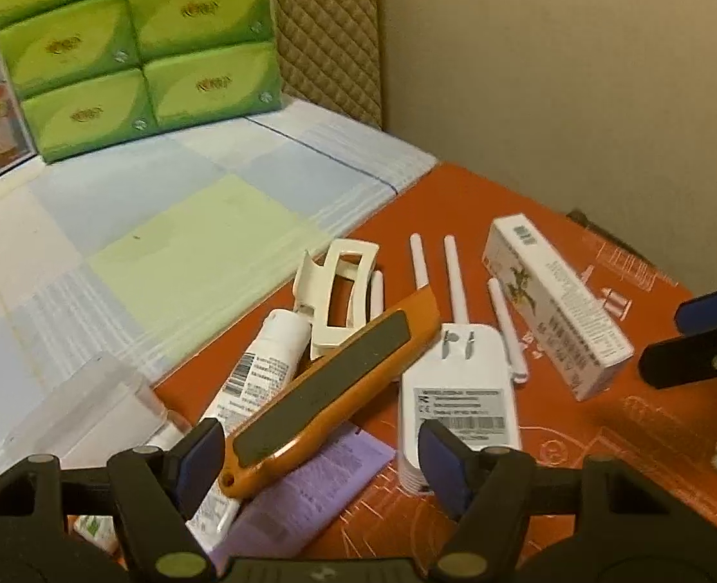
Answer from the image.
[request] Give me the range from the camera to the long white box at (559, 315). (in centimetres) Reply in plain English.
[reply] Looking through the camera, the long white box at (559, 315) is about 26.4 cm away.
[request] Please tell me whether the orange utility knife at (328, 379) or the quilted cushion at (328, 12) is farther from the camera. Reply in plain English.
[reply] Of the orange utility knife at (328, 379) and the quilted cushion at (328, 12), the more remote from the camera is the quilted cushion.
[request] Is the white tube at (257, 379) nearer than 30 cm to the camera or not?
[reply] Yes.
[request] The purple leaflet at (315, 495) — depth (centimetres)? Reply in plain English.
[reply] The purple leaflet at (315, 495) is at a depth of 20.7 cm.
